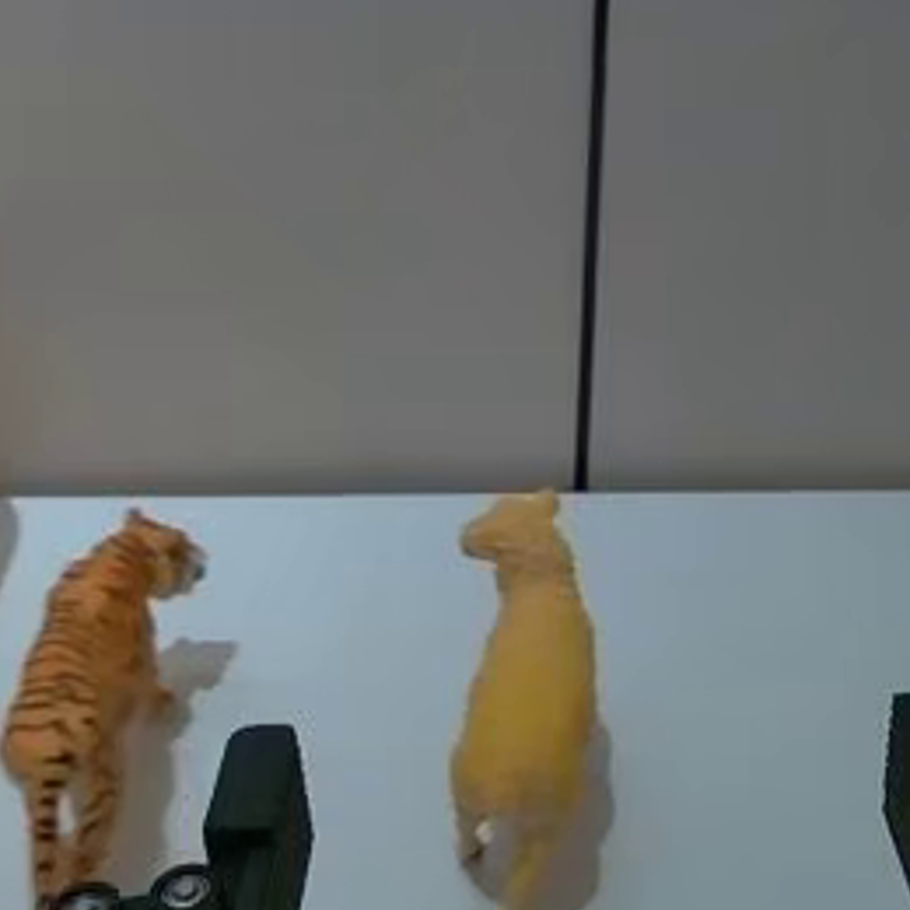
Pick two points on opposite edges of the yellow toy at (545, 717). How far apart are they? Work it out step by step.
Physical size ~ 2.8 cm
Edges: (462, 714), (595, 720)
Size in pixels = sqrt((595 - 462)**2 + (720 - 714)**2) = 133 px
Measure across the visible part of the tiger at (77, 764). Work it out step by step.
Physical size ~ 2.7 cm
Edges: (3, 738), (124, 782)
Size in pixels = sqrt((124 - 3)**2 + (782 - 738)**2) = 129 px
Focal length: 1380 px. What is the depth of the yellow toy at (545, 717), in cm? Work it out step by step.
Distance from the camera = focal length * physical size / size in pixels = 1380 * 2.8 / 133 = 29.1 cm
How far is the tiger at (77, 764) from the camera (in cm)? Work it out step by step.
Distance from the camera = focal length * physical size / size in pixels = 1380 * 2.7 / 129 = 28.9 cm
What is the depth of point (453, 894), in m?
0.31
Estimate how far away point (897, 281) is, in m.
0.40
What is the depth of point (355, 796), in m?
0.34
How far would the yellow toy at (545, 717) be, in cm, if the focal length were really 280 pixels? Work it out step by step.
Distance from the camera = focal length * physical size / size in pixels = 280 * 2.8 / 133 = 5.9 cm
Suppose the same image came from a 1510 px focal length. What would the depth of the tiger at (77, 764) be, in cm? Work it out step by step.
Distance from the camera = focal length * physical size / size in pixels = 1510 * 2.7 / 129 = 31.6 cm
